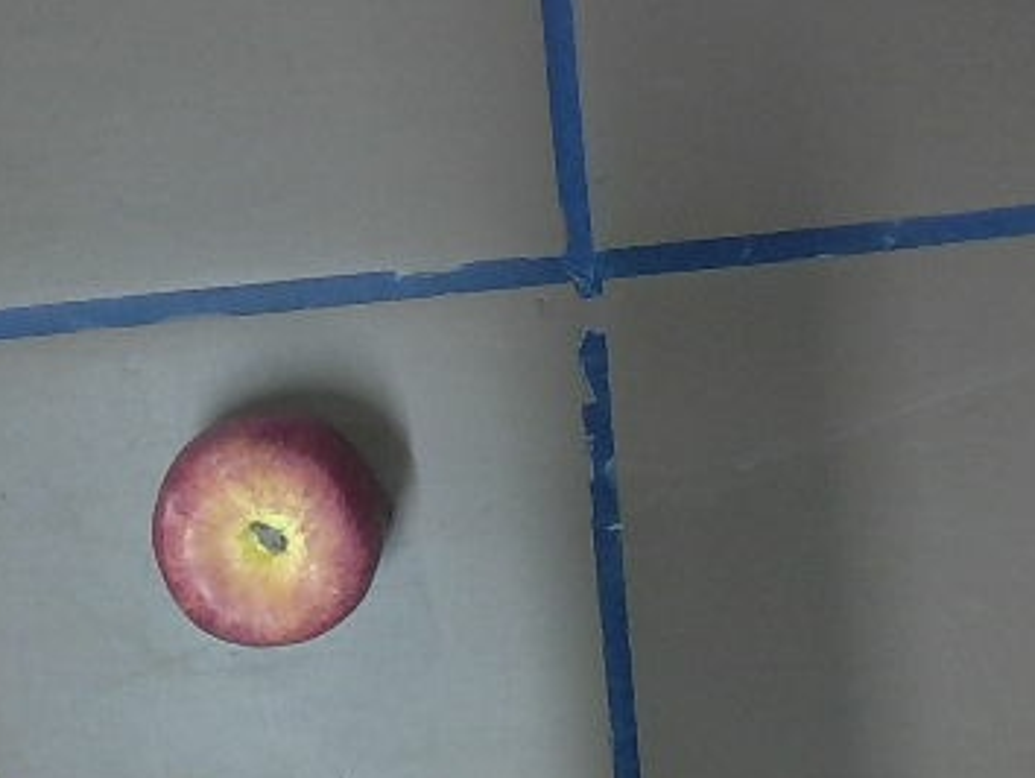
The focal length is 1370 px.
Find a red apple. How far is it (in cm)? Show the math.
Pixel: (273, 513)
Edge pixels: (153, 530), (384, 530)
Size in pixels = 384 − 153 = 231 px
Physical size ≈ 7.3 cm
Depth = focal length × physical size / size in pixels = 1370 × 7.3 / 231 = 43.3 cm
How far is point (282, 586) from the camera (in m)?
0.434
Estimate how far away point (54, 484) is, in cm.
48.4
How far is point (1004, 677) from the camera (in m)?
0.514
